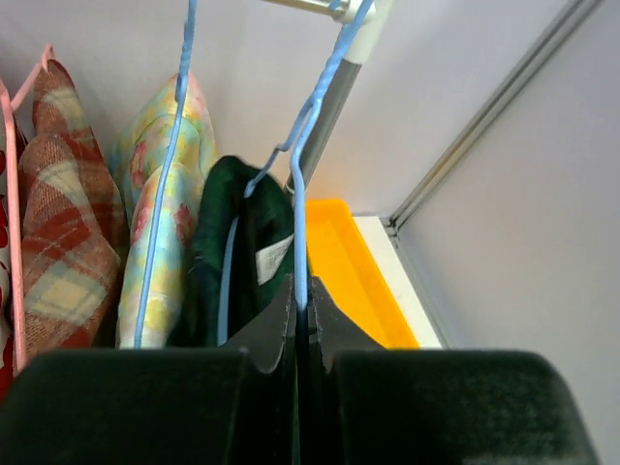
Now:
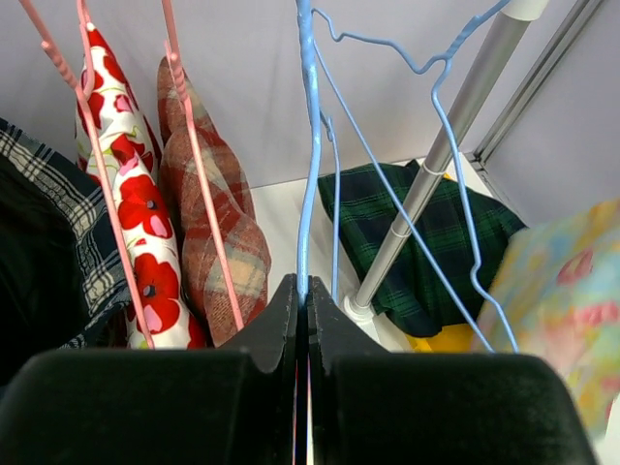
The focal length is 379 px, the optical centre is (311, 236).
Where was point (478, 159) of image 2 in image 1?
[392, 225]
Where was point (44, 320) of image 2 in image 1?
out of view
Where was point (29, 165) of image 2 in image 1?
out of view
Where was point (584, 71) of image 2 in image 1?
[487, 164]
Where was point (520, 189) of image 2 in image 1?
[426, 259]
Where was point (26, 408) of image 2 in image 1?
on the gripper
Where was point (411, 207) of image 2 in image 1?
hidden
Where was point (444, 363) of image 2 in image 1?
on the gripper
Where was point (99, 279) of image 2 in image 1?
out of view
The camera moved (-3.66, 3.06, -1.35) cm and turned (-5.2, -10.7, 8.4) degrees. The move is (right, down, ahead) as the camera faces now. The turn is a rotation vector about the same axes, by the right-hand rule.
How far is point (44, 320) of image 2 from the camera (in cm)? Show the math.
Match in image 1: out of view, so can't triangulate
Depth by eye ≈ 35.9 cm
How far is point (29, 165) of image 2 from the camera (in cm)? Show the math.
Match in image 1: out of view, so can't triangulate
Depth by eye ≈ 33.9 cm
